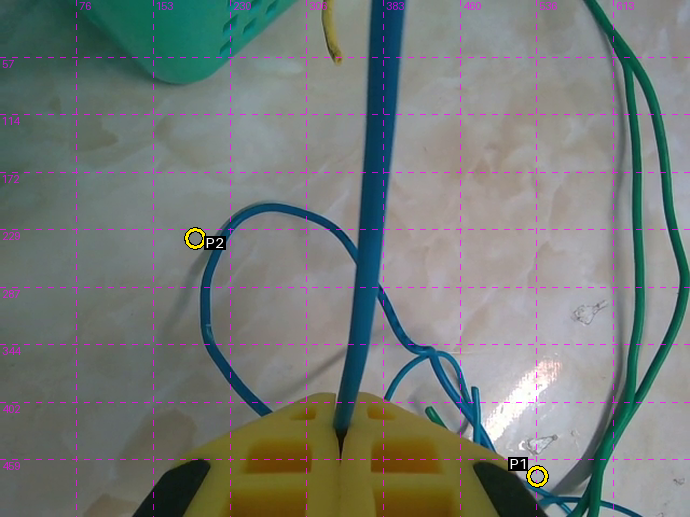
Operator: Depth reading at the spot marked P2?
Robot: Roughly 0.141 metres
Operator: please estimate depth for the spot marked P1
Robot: Roughly 0.147 metres
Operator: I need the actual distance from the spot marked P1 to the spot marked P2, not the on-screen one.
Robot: Roughly 0.144 metres
